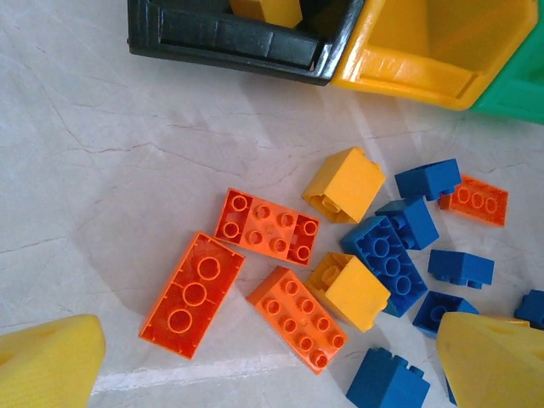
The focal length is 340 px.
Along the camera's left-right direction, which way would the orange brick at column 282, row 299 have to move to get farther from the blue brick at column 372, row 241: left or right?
left
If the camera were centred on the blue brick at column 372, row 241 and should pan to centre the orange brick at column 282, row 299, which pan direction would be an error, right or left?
right
